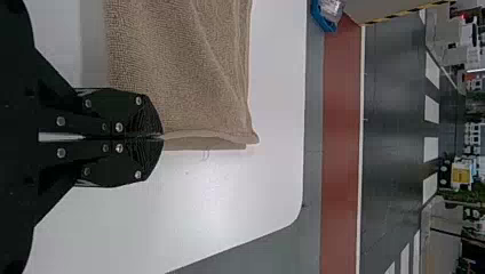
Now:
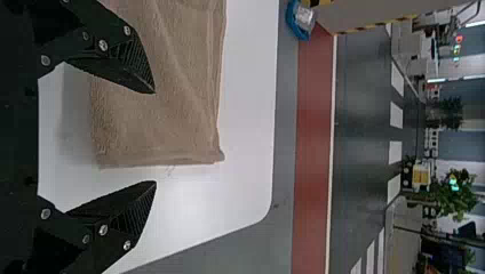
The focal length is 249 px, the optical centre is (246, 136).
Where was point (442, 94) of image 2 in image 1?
[484, 85]
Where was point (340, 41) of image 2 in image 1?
[368, 32]
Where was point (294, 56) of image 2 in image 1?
[320, 49]
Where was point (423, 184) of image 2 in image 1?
[464, 183]
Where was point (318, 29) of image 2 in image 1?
[345, 20]
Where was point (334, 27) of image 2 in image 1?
[362, 17]
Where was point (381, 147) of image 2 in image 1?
[415, 144]
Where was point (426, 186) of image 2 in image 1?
[467, 186]
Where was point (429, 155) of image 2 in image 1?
[470, 152]
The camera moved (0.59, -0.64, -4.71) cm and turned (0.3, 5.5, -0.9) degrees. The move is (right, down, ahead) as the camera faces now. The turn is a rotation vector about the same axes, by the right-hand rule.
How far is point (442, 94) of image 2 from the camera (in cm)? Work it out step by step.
Same point in image 1: (484, 85)
Lens distortion: small
Without the rotation = (484, 85) rotated by (-0.3, -5.5, 0.9) degrees = (442, 94)
Parallax in x = 442 - 442 = 0 px, too small to triangulate
Depth by eye ≈ 1198.9 cm
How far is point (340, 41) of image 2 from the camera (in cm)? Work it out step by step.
Same point in image 1: (368, 32)
Lens distortion: small
Without the rotation = (368, 32) rotated by (-0.3, -5.5, 0.9) degrees = (341, 39)
Parallax in y = 39 - 41 = -2 px, too small to triangulate
Depth by eye ≈ 305.5 cm
